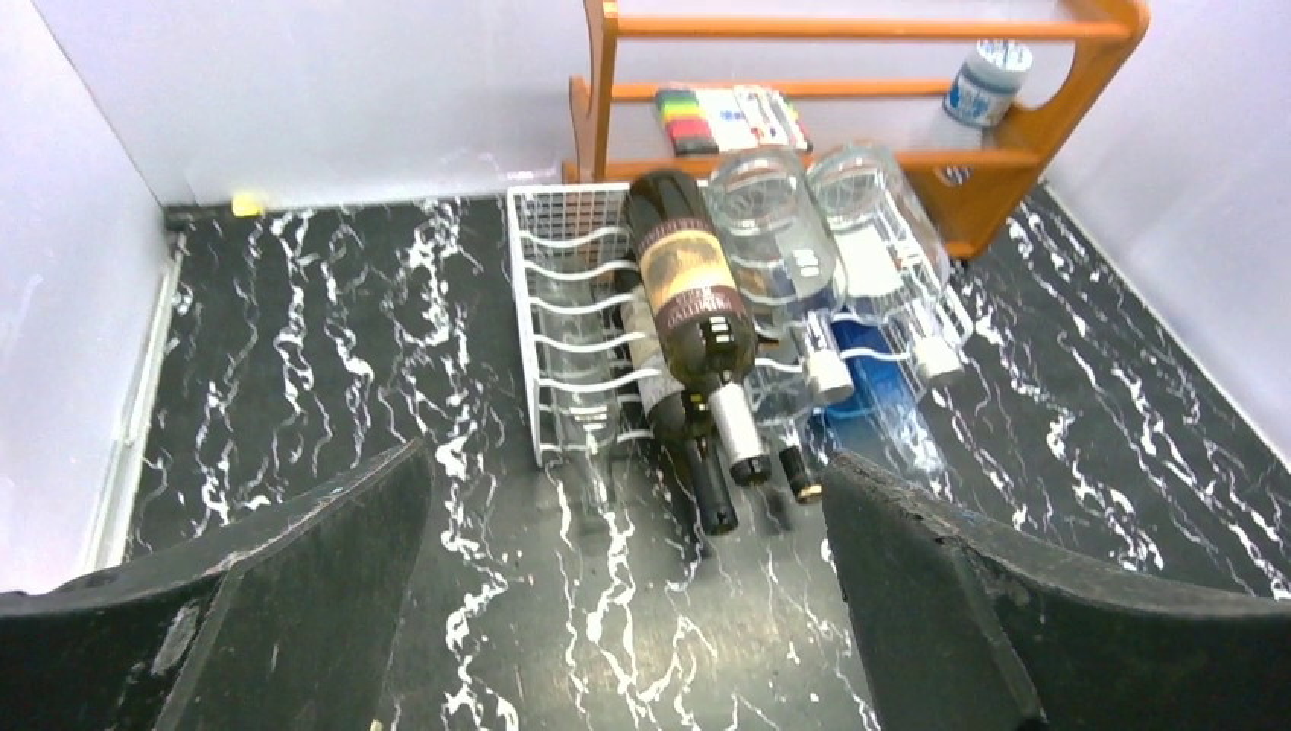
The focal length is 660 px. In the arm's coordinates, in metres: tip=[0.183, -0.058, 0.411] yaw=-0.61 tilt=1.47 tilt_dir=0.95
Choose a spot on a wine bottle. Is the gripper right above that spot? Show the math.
Wine bottle: at (696, 305)
Where the gripper would land: (562, 703)
Offset right in the image: about 0.080 m
Offset up in the image: about 0.251 m
Image right, in the arm's axes = (cos(yaw), sin(yaw)) = (cos(-0.61), sin(-0.61)) = (0.820, -0.573)
Image up, in the arm's axes = (-sin(yaw), cos(yaw)) = (0.573, 0.820)
Move = offset right * image right + offset up * image up = 0.080 * (0.820, -0.573) + 0.251 * (0.573, 0.820) = (0.209, 0.160) m
New position = tip + move = (0.183, -0.058) + (0.209, 0.160) = (0.392, 0.102) m
Distance to move = sqrt(0.209^2 + 0.160^2) = 0.263 m
Lined up (within 0.02 m)? 0.263 >= 0.02, so no
